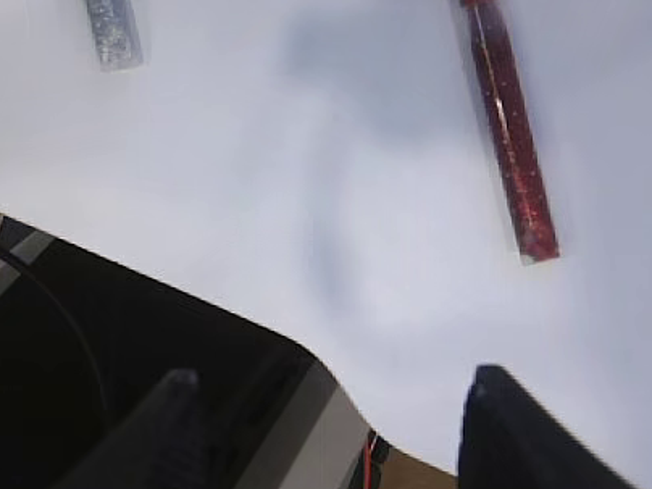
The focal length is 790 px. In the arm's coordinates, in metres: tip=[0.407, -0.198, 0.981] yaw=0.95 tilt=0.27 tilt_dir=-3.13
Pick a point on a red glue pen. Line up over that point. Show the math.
Red glue pen: at (502, 94)
Where the gripper would land: (397, 187)
Offset right in the picture: about 0.037 m
Offset up in the picture: about 0.036 m
Picture right, in the arm's axes = (cos(yaw), sin(yaw)) = (cos(0.95), sin(0.95)) = (0.582, 0.813)
Picture up, in the arm's axes = (-sin(yaw), cos(yaw)) = (-0.813, 0.582)
Move = offset right * picture right + offset up * picture up = 0.037 * (0.582, 0.813) + 0.036 * (-0.813, 0.582) = (-0.008, 0.051) m
Target = tip + move = (0.407, -0.198) + (-0.008, 0.051) = (0.399, -0.147) m
Length of the move = sqrt((-0.008)^2 + 0.051^2) = 0.052 m
Lined up before moving (within 0.02 m)? 0.052 >= 0.02, so no
